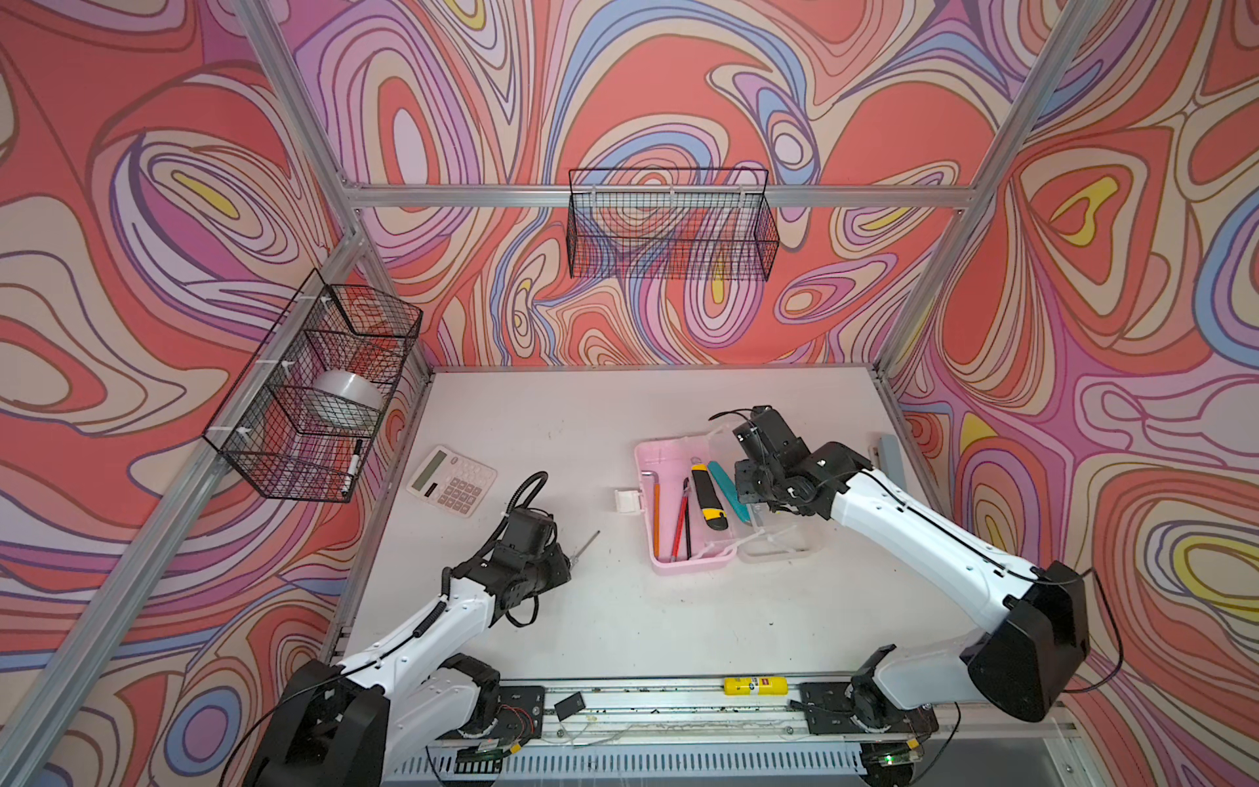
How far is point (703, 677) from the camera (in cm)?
78.7
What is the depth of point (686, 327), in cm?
119.9
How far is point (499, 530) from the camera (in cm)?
70.0
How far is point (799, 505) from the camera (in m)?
0.57
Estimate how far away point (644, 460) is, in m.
1.05
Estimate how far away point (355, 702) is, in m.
0.41
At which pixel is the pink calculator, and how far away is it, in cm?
(448, 479), 99.9 cm
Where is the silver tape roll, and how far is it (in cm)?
(338, 387), 74.9 cm
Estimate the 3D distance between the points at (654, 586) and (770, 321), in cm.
69.1
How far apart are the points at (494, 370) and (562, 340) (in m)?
0.22
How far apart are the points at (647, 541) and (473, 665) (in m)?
0.34
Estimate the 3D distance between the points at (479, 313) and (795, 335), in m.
0.78
